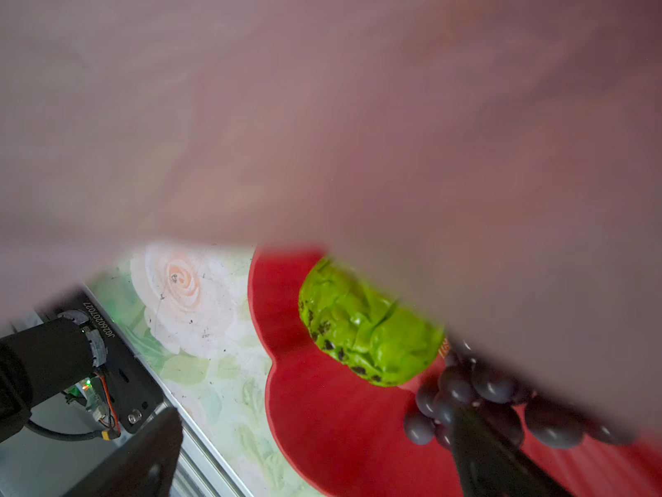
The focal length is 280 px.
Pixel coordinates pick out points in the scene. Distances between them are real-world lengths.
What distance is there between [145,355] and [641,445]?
35.3cm

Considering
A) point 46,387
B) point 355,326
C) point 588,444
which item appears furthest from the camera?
point 46,387

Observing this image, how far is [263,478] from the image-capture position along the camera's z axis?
23.7cm

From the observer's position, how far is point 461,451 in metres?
0.087

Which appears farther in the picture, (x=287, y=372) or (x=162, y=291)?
(x=162, y=291)

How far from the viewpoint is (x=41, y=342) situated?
0.224m

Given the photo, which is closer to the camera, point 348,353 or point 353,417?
point 348,353

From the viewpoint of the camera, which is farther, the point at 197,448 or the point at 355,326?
the point at 197,448

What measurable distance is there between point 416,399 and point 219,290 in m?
0.159

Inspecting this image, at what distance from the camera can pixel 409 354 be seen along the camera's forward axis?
0.380 ft

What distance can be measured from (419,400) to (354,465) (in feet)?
0.175

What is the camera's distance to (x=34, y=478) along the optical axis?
377 mm

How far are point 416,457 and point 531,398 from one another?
8.6cm

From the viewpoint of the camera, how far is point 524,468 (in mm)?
65

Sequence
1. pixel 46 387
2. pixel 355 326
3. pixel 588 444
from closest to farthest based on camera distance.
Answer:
pixel 355 326, pixel 588 444, pixel 46 387

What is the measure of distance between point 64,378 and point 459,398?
0.318 m

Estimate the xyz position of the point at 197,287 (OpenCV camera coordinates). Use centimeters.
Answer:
(-11.1, 3.1, 22.3)

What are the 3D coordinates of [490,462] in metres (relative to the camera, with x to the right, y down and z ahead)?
(0.042, 0.053, 0.074)

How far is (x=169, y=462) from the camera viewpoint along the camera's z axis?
0.080 meters

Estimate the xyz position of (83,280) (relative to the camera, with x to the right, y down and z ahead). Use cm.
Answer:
(-24.9, 3.0, 26.4)

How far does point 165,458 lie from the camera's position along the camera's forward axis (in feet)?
0.255

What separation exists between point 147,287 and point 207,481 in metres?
0.190

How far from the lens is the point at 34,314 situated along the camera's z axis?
28.1 centimetres
